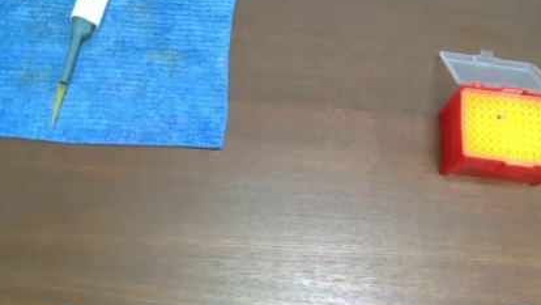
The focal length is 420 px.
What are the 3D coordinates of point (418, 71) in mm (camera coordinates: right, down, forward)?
(185, -100, 528)

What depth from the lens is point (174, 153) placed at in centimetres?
47.3

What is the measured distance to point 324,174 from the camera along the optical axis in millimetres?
472

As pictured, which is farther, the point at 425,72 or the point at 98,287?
the point at 425,72

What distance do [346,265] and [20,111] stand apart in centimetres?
39.6

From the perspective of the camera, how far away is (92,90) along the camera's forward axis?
49.4cm

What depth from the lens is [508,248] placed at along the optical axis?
45.0cm

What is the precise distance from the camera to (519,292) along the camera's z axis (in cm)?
43.3

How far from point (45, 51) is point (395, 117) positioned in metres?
0.42

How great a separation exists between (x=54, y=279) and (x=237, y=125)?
0.25 m

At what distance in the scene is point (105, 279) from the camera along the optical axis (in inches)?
16.59

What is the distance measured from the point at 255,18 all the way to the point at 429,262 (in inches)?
14.01

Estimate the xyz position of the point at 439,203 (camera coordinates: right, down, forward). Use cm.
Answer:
(19.0, 5.7, 46.5)

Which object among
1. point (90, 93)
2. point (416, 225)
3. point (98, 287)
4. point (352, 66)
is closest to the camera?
point (98, 287)

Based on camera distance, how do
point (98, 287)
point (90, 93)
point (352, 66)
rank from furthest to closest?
1. point (352, 66)
2. point (90, 93)
3. point (98, 287)

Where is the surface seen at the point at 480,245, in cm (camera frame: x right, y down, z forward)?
(23.0, 10.2, 45.0)

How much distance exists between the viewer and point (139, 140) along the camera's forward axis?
0.48 meters

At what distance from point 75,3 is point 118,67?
4.25 inches

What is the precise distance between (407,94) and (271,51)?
0.570 ft

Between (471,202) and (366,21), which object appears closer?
(471,202)

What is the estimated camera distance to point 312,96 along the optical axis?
1.665 feet

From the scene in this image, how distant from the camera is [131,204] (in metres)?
0.45
